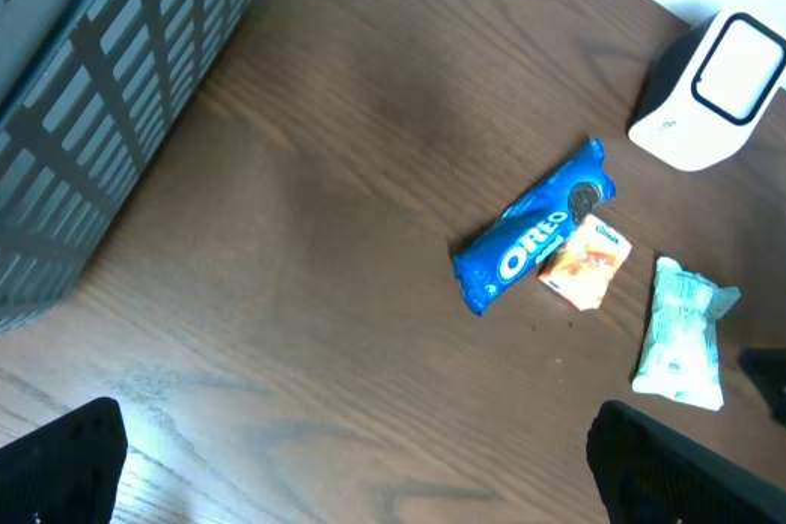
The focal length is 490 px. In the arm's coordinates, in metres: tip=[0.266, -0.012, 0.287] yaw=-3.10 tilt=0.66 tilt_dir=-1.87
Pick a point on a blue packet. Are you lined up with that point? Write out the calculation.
Blue packet: at (536, 223)
Spot straight below the gripper: (255, 355)
Offset right in the picture ~ 0.226 m
Offset up in the picture ~ 0.111 m
Picture right, in the arm's axes = (cos(yaw), sin(yaw)) = (cos(-3.10), sin(-3.10)) = (-0.999, -0.042)
Picture up, in the arm's axes = (-sin(yaw), cos(yaw)) = (0.042, -0.999)
Move = offset right * picture right + offset up * picture up = 0.226 * (-0.999, -0.042) + 0.111 * (0.042, -0.999) = (-0.221, -0.120) m
Target = tip + move = (0.266, -0.012) + (-0.221, -0.120) = (0.045, -0.132) m
Length of the move = sqrt((-0.221)**2 + (-0.120)**2) = 0.251 m
Lined up (within 0.02 m)? 0.251 >= 0.02, so no
